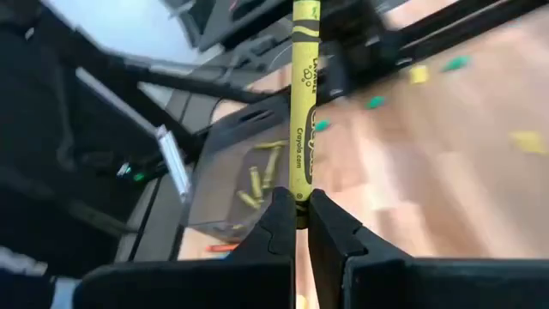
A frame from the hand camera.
Prompt: Determine whether the point at (56, 183) or the yellow crayon located at (302, 103) is closer to the camera. Format: JSON
Response: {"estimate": "yellow crayon located at (302, 103)"}

Prompt: Estimate how far the point at (142, 93) lies from the yellow crayon located at (302, 103) in the physical scene. Answer in centimetres. Roughly is fine. Format: JSON
Response: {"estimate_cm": 46}

Prompt: How far is the point at (203, 93) from where the picture was taken (centimetres)? Roughly is fine. Format: JSON
Response: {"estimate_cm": 47}

